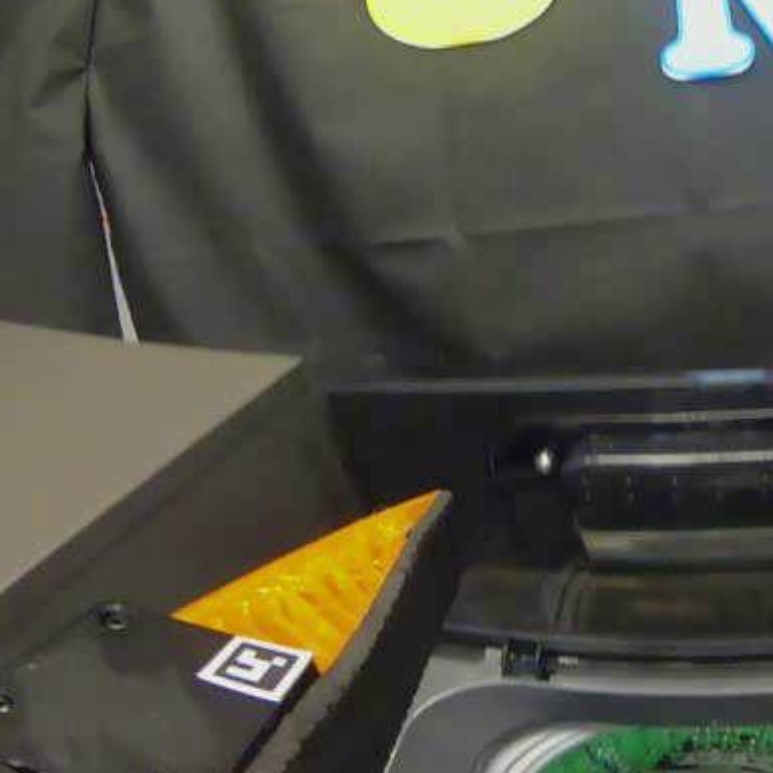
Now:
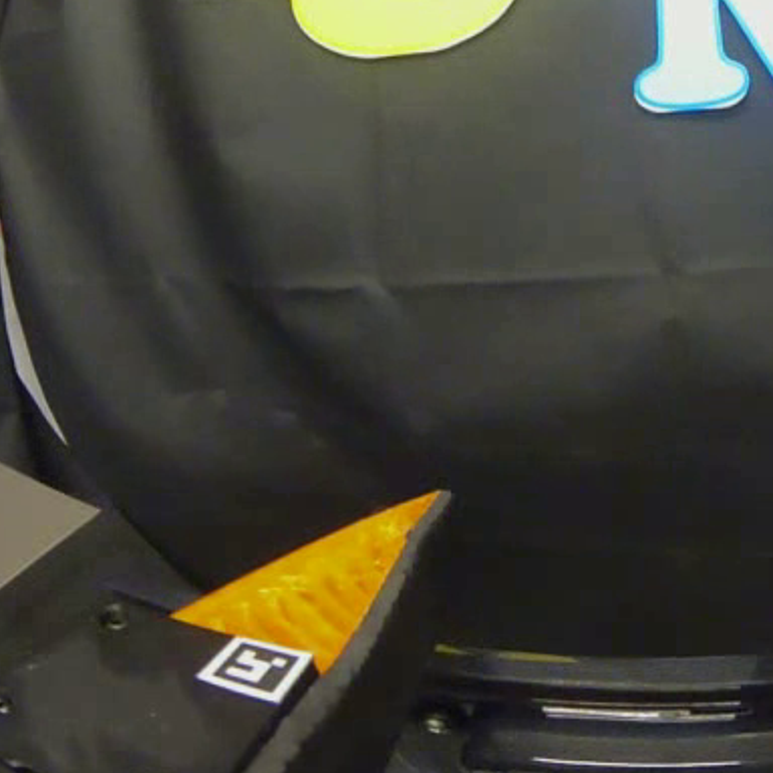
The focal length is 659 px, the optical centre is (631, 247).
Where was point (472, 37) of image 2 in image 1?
[523, 26]
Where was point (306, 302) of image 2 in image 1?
[395, 253]
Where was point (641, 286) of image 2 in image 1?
[676, 223]
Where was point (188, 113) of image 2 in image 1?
[280, 101]
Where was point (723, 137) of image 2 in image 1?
[736, 98]
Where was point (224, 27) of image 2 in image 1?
[305, 27]
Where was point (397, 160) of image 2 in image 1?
[468, 129]
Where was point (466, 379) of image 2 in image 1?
[534, 309]
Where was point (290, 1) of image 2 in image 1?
[365, 3]
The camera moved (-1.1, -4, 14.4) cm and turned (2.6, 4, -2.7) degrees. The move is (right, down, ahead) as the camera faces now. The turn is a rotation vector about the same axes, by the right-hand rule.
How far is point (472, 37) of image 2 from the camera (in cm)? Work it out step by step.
In image 1: (523, 26)
Lens distortion: too large to triangulate
Depth by eye: about 64.8 cm
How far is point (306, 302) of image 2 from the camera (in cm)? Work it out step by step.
In image 1: (395, 253)
Lens distortion: too large to triangulate
Depth by eye: about 68.5 cm
